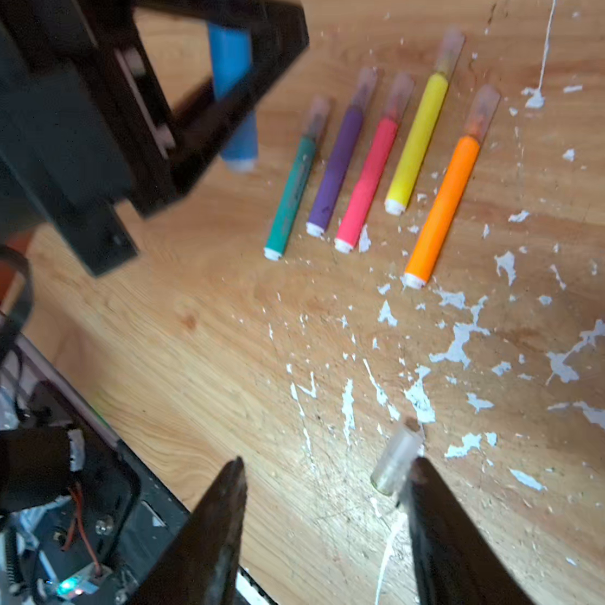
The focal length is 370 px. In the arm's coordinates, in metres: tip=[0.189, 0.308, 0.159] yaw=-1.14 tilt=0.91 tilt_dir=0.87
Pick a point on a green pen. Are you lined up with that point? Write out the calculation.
Green pen: pixel (323, 104)
Where the gripper would land if it went straight down: (441, 434)
Gap right in the picture: about -0.070 m
Gap up in the picture: about 0.240 m
Picture right, in the arm's axes = (cos(yaw), sin(yaw)) = (cos(-1.14), sin(-1.14)) = (0.418, -0.909)
Picture up, in the arm's axes = (-sin(yaw), cos(yaw)) = (0.909, 0.418)
Move = gap right * picture right + gap up * picture up = -0.070 * (0.418, -0.909) + 0.240 * (0.909, 0.418) = (0.189, 0.164) m
New position = tip + move = (0.189, 0.308) + (0.189, 0.164) = (0.378, 0.472) m
Length of the move = sqrt(0.189^2 + 0.164^2) = 0.250 m
Lined up (within 0.02 m)? 0.250 >= 0.02, so no
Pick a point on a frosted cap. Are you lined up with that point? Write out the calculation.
Frosted cap: pixel (453, 40)
Where the gripper would land if it went straight down: (441, 434)
Gap right in the picture: about 0.037 m
Gap up in the picture: about 0.251 m
Picture right, in the arm's axes = (cos(yaw), sin(yaw)) = (cos(-1.14), sin(-1.14)) = (0.418, -0.909)
Picture up, in the arm's axes = (-sin(yaw), cos(yaw)) = (0.909, 0.418)
Move = gap right * picture right + gap up * picture up = 0.037 * (0.418, -0.909) + 0.251 * (0.909, 0.418) = (0.244, 0.071) m
New position = tip + move = (0.189, 0.308) + (0.244, 0.071) = (0.433, 0.379) m
Length of the move = sqrt(0.244^2 + 0.071^2) = 0.254 m
Lined up (within 0.02 m)? 0.254 >= 0.02, so no
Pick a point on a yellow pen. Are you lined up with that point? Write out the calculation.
Yellow pen: pixel (406, 174)
Where the gripper would land if it went straight down: (441, 434)
Gap right in the picture: about -0.005 m
Gap up in the picture: about 0.159 m
Picture right, in the arm's axes = (cos(yaw), sin(yaw)) = (cos(-1.14), sin(-1.14)) = (0.418, -0.909)
Picture up, in the arm's axes = (-sin(yaw), cos(yaw)) = (0.909, 0.418)
Move = gap right * picture right + gap up * picture up = -0.005 * (0.418, -0.909) + 0.159 * (0.909, 0.418) = (0.142, 0.071) m
New position = tip + move = (0.189, 0.308) + (0.142, 0.071) = (0.331, 0.379) m
Length of the move = sqrt(0.142^2 + 0.071^2) = 0.159 m
Lined up (within 0.02 m)? 0.159 >= 0.02, so no
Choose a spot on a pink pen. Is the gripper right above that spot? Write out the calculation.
Pink pen: pixel (348, 235)
Where the gripper would land if it went straight down: (441, 434)
Gap right in the picture: about -0.051 m
Gap up in the picture: about 0.124 m
Picture right, in the arm's axes = (cos(yaw), sin(yaw)) = (cos(-1.14), sin(-1.14)) = (0.418, -0.909)
Picture up, in the arm's axes = (-sin(yaw), cos(yaw)) = (0.909, 0.418)
Move = gap right * picture right + gap up * picture up = -0.051 * (0.418, -0.909) + 0.124 * (0.909, 0.418) = (0.091, 0.098) m
New position = tip + move = (0.189, 0.308) + (0.091, 0.098) = (0.280, 0.406) m
Length of the move = sqrt(0.091^2 + 0.098^2) = 0.134 m
Lined up (within 0.02 m)? 0.134 >= 0.02, so no
